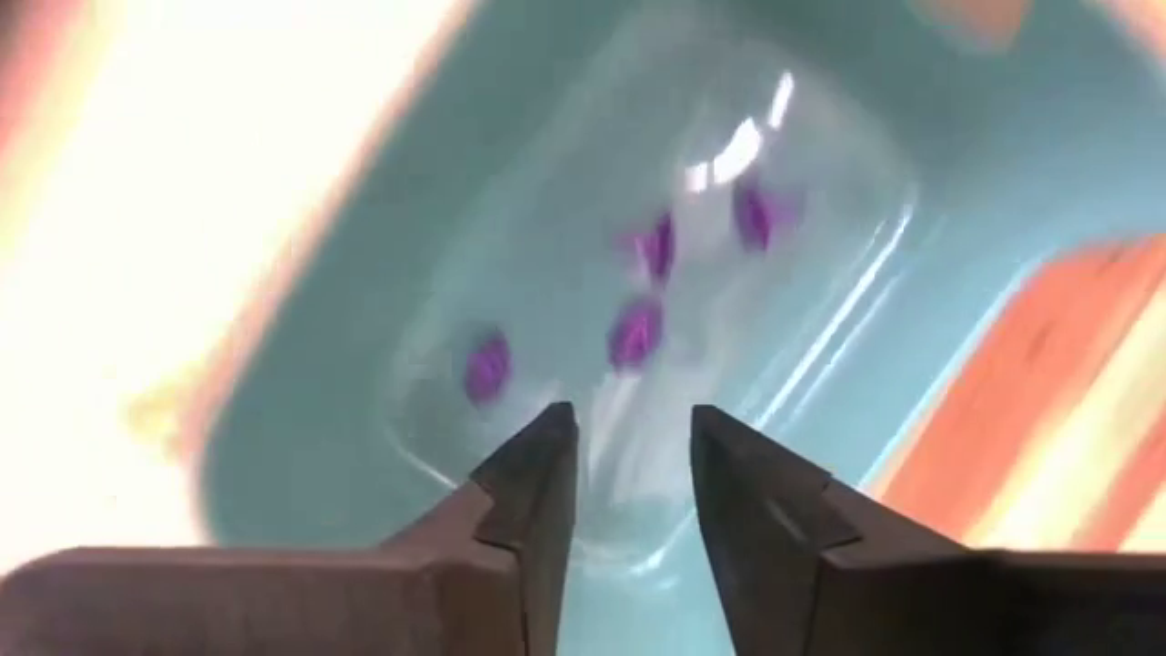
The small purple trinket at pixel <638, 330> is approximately 1.7 cm in width.
